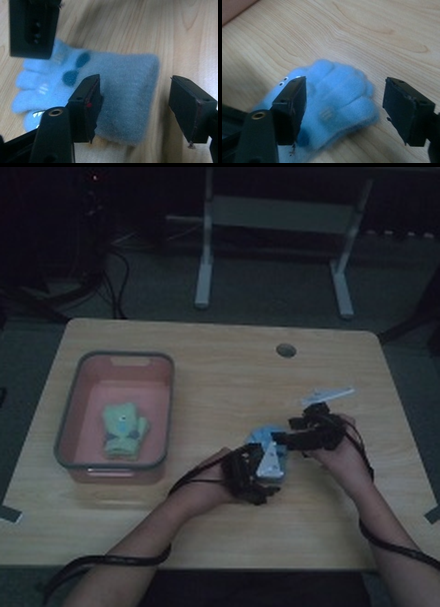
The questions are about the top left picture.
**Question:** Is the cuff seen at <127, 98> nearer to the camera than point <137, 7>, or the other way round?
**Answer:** the cuff seen at <127, 98>

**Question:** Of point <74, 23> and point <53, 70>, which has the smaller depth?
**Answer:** point <53, 70>

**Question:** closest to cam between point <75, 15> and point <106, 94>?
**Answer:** point <106, 94>

